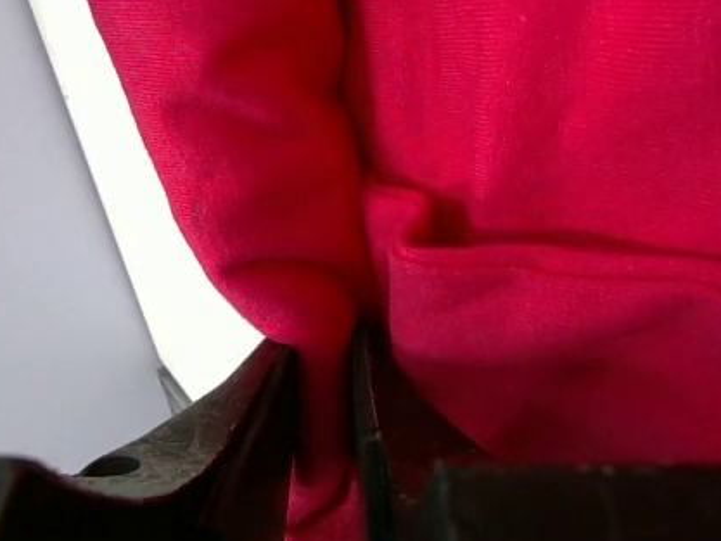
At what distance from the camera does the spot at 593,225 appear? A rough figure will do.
Approximately 8cm.

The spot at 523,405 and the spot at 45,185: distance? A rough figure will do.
Approximately 49cm.

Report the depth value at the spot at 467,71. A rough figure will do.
Approximately 9cm.

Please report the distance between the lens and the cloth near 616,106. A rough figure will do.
Approximately 7cm.

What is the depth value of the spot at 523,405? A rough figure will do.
Approximately 10cm.

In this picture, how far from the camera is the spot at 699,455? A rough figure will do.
Approximately 8cm.

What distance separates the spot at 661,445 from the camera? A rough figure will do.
Approximately 9cm.

